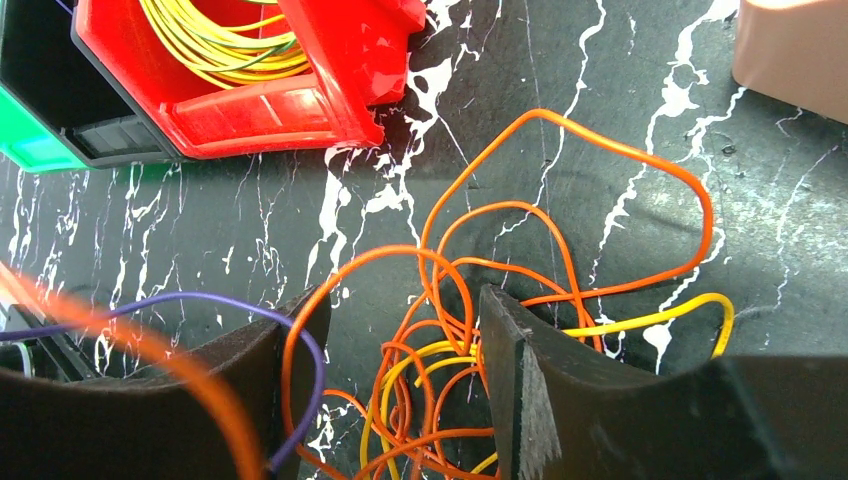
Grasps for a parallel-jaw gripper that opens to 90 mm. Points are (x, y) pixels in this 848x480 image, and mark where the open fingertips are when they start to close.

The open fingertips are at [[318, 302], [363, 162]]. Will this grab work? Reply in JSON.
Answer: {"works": false, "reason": "misses"}

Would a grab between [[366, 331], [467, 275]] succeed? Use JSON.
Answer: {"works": false, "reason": "misses"}

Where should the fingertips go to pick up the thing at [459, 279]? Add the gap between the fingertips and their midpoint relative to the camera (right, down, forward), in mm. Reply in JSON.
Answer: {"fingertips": [[391, 312], [407, 218]], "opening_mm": 37, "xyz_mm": [-10, 8, 168]}

